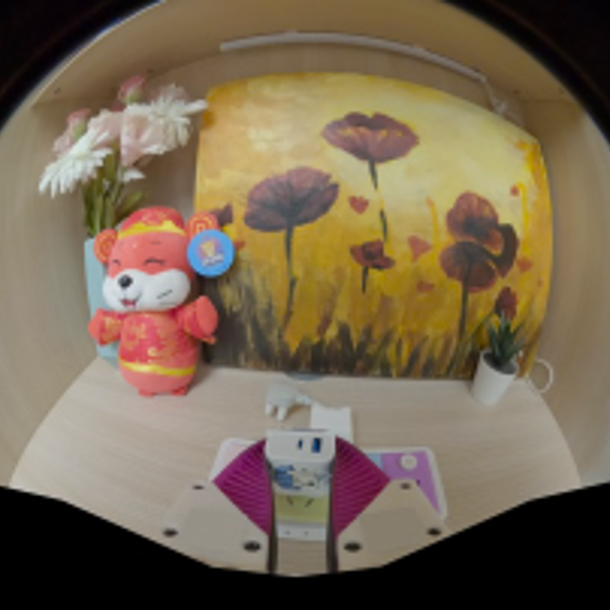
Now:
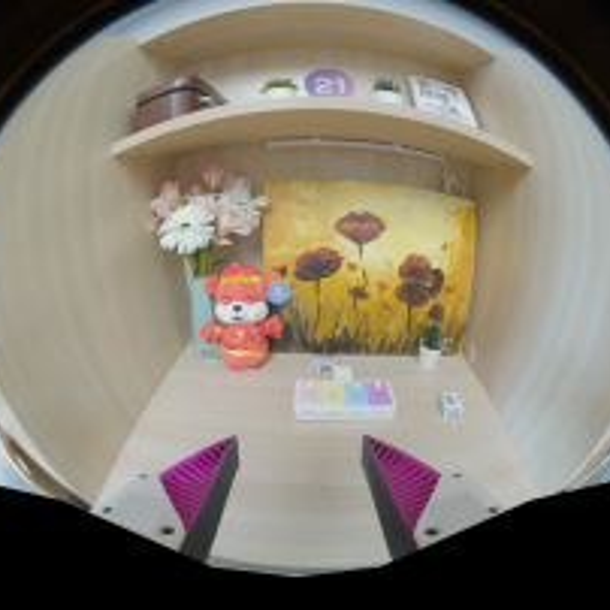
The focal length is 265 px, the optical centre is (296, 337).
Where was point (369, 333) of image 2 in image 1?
[391, 338]
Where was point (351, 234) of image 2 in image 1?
[356, 146]
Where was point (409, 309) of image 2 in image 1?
[464, 294]
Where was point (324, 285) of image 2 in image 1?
[301, 239]
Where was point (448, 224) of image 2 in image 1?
[514, 159]
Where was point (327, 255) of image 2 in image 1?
[308, 181]
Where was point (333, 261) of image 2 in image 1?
[320, 192]
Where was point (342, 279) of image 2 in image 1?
[340, 227]
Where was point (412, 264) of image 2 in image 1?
[469, 210]
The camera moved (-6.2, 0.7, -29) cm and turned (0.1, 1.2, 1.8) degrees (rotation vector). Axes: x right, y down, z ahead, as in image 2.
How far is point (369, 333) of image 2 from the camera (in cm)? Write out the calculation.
In image 1: (391, 338)
Lens distortion: small
Corrected for the turn = (391, 338) rotated by (-0.1, -1.2, -1.8) degrees = (385, 336)
Shift in x = 385 - 369 = 16 px
Pixels from centre = 385 - 296 = 89 px
Depth = (focal length * move right - pixels from centre * move ahead) / shift = (265 * (-6.2) - 89 * (-29)) / 16 = (-1643 - (-2581)) / 16 = 938 / 16 = 58.6 cm
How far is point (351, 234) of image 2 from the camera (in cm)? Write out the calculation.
In image 1: (356, 146)
Lens distortion: too large to triangulate
Depth ~ 51.6 cm
